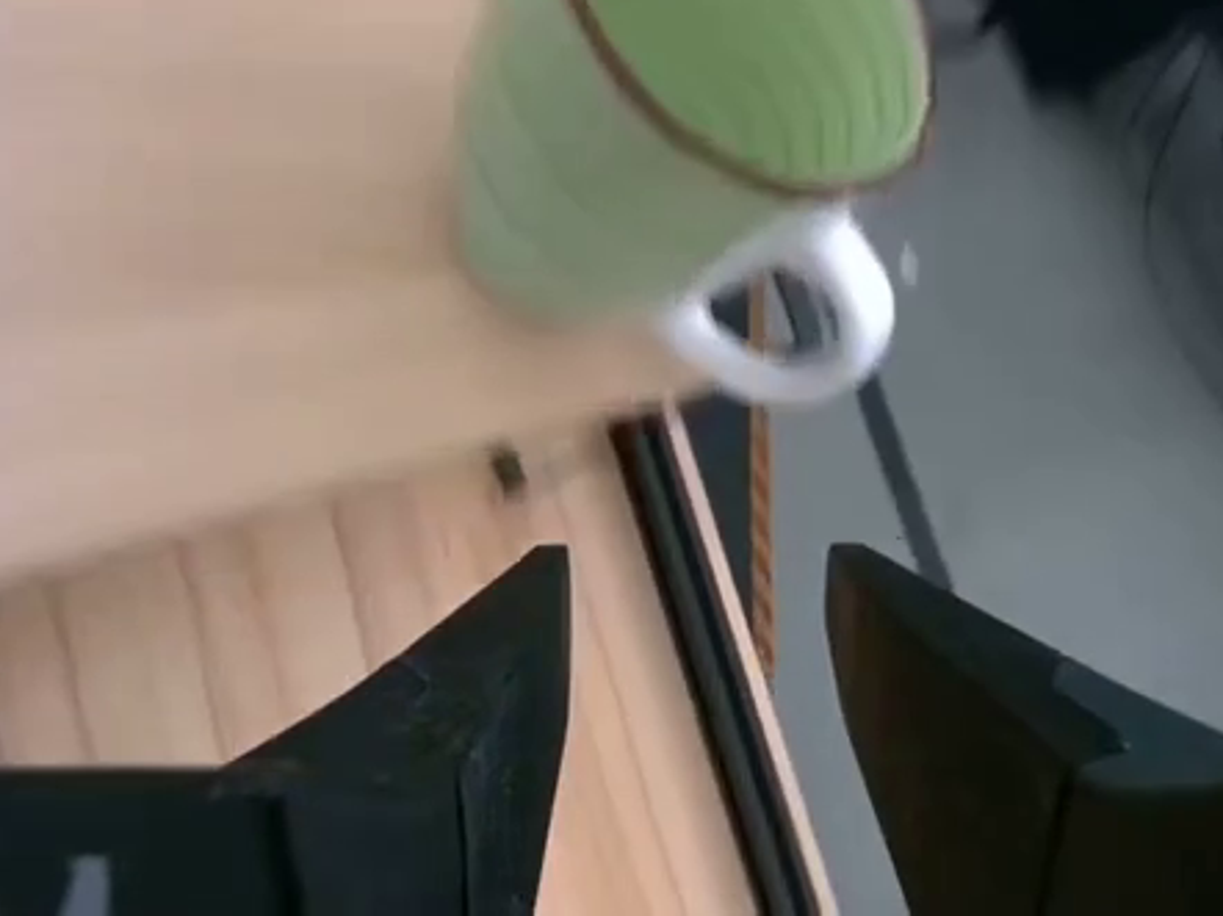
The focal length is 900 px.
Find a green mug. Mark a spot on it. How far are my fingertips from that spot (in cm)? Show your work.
Where the fingertips would meet: pixel (712, 573), depth ≈ 10.9 cm
Green mug: pixel (682, 34), depth ≈ 19.3 cm
Ahead = object depth − fingertip depth = 19.3 − 10.9 = 8.4 cm
Right of the fingertips ≈ 0.2 cm
Down from the fingertips ≈ -10.2 cm
Straight-line distance = √(ahead² + right² + down²) = √(8.4² + 0.2² + (-10.2)²) = 13.2 cm
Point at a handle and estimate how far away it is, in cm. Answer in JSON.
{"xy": [825, 250], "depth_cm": 17.2}
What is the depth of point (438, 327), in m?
0.234
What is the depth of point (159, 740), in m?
0.299
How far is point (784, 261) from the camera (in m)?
0.174
